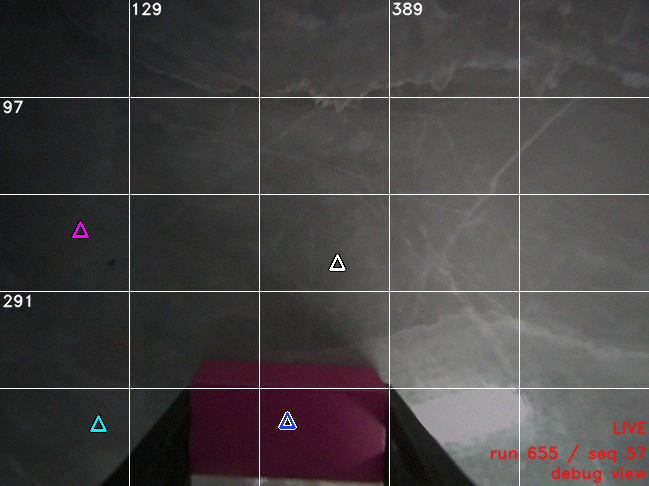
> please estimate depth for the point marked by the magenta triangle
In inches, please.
3.5
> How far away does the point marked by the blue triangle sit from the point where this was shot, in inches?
3.1
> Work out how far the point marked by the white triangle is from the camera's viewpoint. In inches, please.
3.8
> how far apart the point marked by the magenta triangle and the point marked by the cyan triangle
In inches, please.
2.6
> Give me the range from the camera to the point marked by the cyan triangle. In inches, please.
3.5
